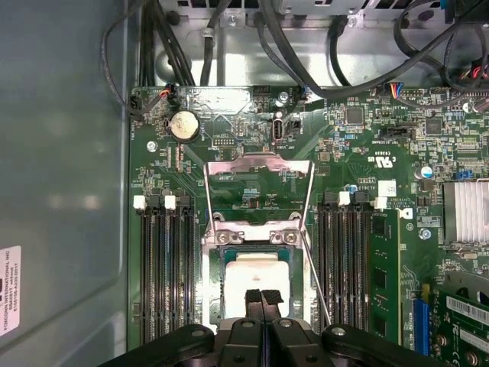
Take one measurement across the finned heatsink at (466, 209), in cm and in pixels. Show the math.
True size ~ 4.1 cm
Edge pixels: (466, 182), (466, 241)
Size in pixels = 241 - 182 = 59 px
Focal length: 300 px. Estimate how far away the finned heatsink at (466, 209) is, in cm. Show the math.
Depth = focal length * true size / size in pixels = 300 * 4.1 / 59 = 20.8 cm
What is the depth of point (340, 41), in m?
0.24
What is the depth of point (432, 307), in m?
0.20
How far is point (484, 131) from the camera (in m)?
0.22
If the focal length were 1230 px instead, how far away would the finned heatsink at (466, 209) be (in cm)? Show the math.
Depth = focal length * true size / size in pixels = 1230 * 4.1 / 59 = 85.5 cm
